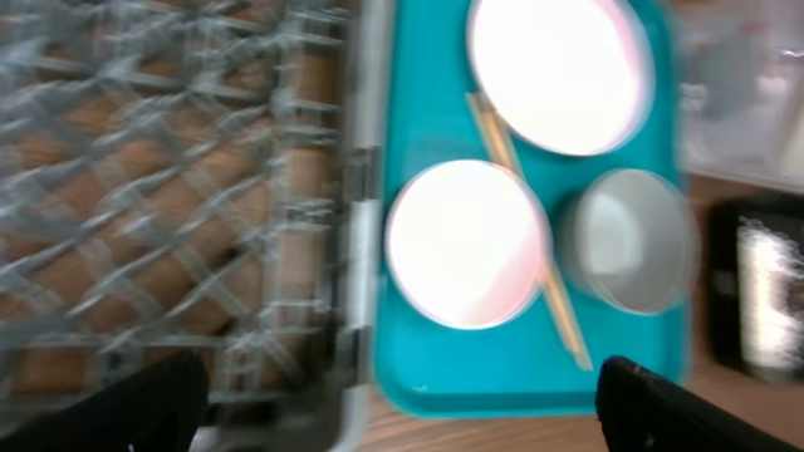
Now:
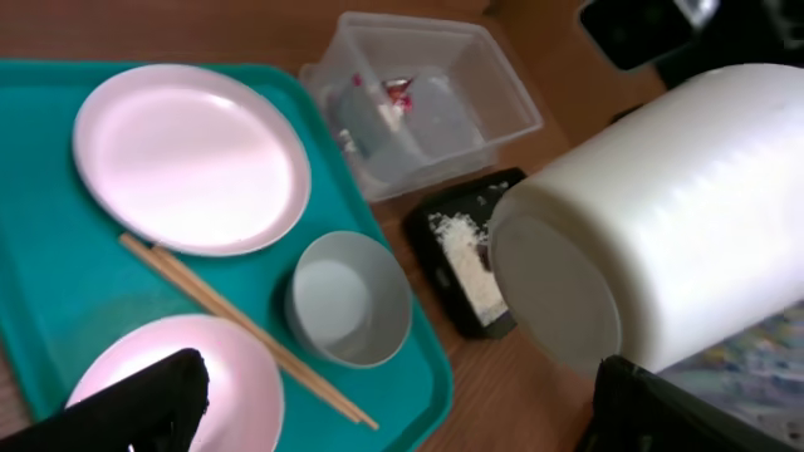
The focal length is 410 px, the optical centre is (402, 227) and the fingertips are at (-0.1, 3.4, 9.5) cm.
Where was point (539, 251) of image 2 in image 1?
out of view
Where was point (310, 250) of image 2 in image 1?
[611, 179]
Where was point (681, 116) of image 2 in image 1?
out of view
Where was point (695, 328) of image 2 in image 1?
out of view
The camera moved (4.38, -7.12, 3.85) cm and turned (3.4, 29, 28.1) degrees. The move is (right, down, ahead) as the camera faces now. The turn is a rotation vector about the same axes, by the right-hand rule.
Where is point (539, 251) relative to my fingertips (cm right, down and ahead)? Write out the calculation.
Match in image 1: out of view, so can't triangulate
Depth ≈ 12.7 cm
Right of the camera = (x − centre x) × depth ÷ focal length = (539 − 402) × 12.7 ÷ 410 = 4.2 cm
Down from the camera = (y − centre y) × depth ÷ focal length = (251 − 227) × 12.7 ÷ 410 = 0.7 cm
Offset = (right, down, depth) − fingertips = (4.2, 0.7, 12.7) − (-0.1, 3.4, 9.5) = (4.3, -2.7, 3.2) cm
If I closed now, would that point be between the fingertips? no
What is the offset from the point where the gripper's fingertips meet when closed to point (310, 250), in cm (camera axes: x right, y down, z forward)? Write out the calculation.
Match in image 1: (611, 179)
Lens distortion: small
Corrected for the turn = (611, 179) rotated by (-3.4, -29, -28.1) degrees = (359, 171)
Parallax in y = 171 − 250 = -79 px
Pixels from centre = 171 − 227 = -56 px
Depth = (focal length × move down − pixels from centre × move ahead) ÷ parallax = (410 × (-7.12) − (-56) × 3.85) ÷ (-79) = (-2919.2 − (-215.6)) ÷ (-79) = -2703.6 ÷ (-79) = 34.2 cm
Right of the camera = (x − centre x) × depth ÷ focal length = (310 − 402) × 34.2 ÷ 410 = -7.7 cm
Down from the camera = (y − centre y) × depth ÷ focal length = (250 − 227) × 34.2 ÷ 410 = 1.9 cm
Offset = (right, down, depth) − fingertips = (-7.7, 1.9, 34.2) − (-0.1, 3.4, 9.5) = (-7.6, -1.5, 24.7) cm
If I closed now, would that point be between the fingertips? no
